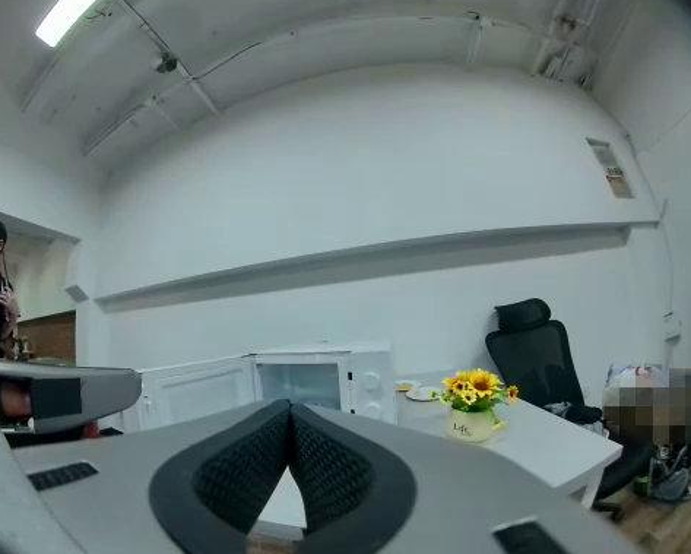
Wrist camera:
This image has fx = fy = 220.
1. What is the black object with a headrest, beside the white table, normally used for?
It is a chair, normally used for sitting on.
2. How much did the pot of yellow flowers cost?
Can't tell from the photo.
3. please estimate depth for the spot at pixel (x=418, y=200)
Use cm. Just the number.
123
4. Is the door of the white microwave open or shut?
The microwave door is open.
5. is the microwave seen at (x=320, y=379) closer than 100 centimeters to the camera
Yes.
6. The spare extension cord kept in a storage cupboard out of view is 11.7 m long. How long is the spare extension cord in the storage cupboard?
11.7 m
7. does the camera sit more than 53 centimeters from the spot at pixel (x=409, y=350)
Yes.
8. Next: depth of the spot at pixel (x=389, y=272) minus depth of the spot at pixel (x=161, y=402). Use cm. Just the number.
98
